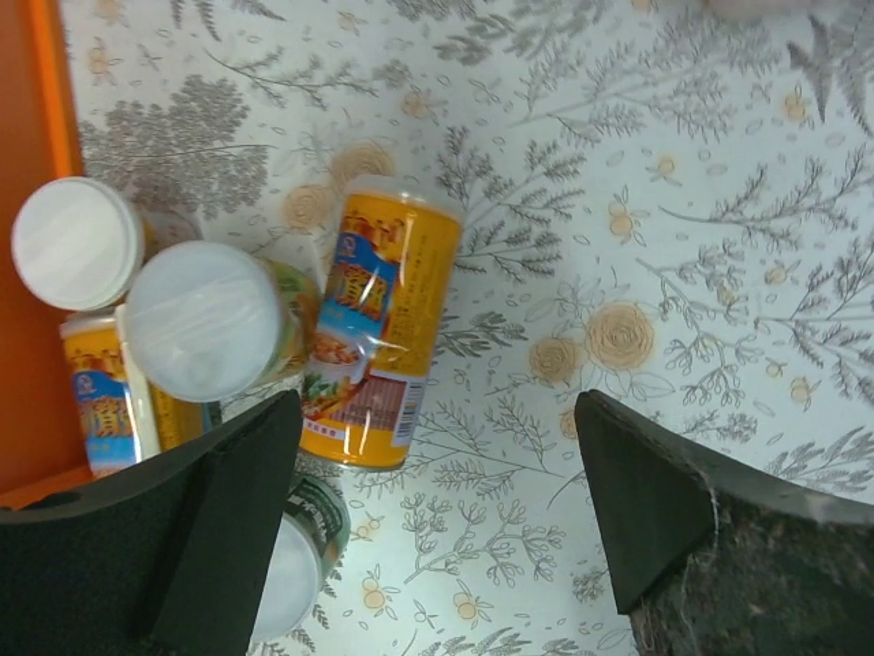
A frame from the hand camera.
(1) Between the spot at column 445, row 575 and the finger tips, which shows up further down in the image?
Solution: the spot at column 445, row 575
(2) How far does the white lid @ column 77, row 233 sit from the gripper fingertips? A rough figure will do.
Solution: 22 cm
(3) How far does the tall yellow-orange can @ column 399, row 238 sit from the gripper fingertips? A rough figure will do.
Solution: 13 cm
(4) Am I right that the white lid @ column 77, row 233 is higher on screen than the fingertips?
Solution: yes
